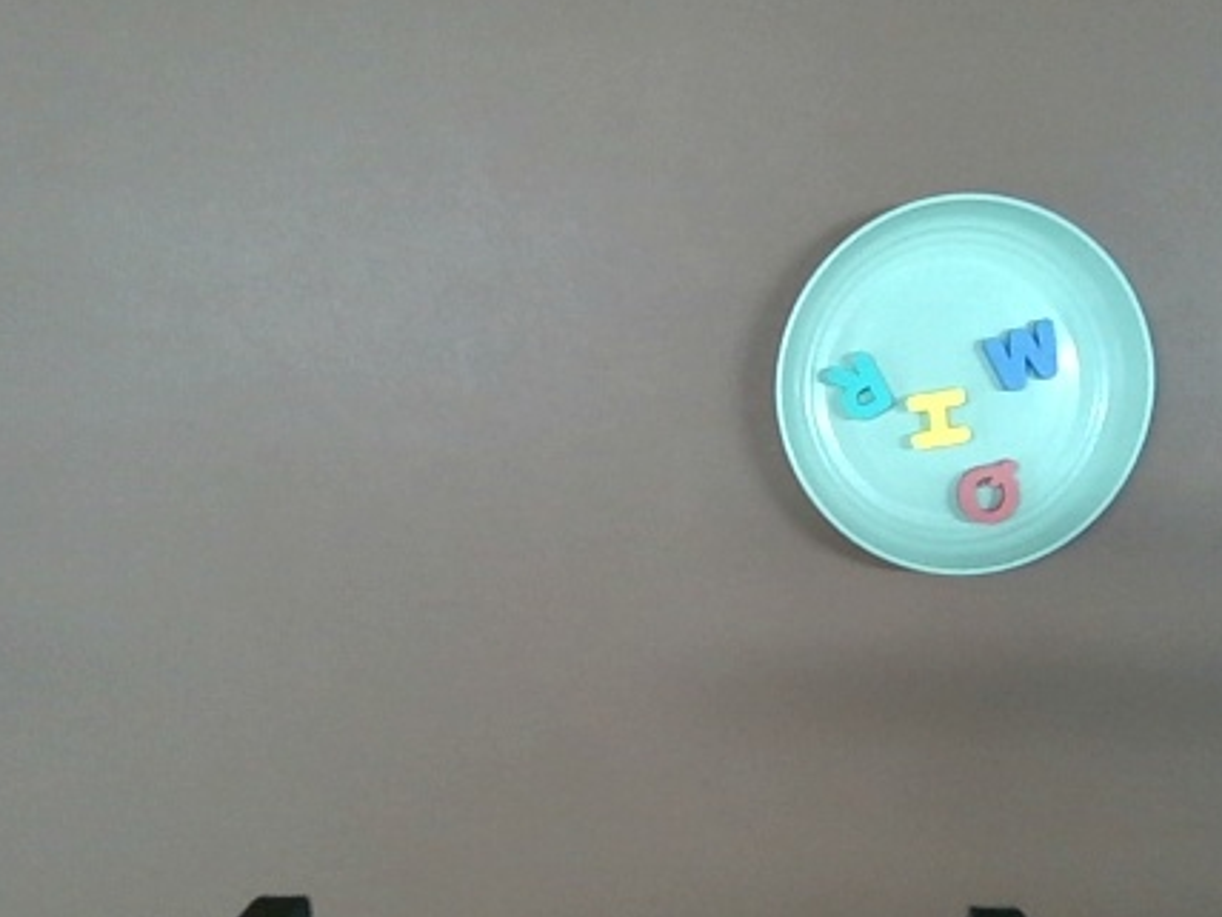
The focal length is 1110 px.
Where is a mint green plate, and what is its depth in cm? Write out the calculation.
Location: (977, 295)
Endpoints: (965, 195), (965, 572)
Size in pixels = 572 − 195 = 377 px
True size ≈ 19.8 cm
Distance = focal length × true size / size in pixels = 1110 × 19.8 / 377 = 58.3 cm
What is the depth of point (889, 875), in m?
0.645
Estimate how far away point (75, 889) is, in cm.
64.0
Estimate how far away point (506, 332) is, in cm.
60.0
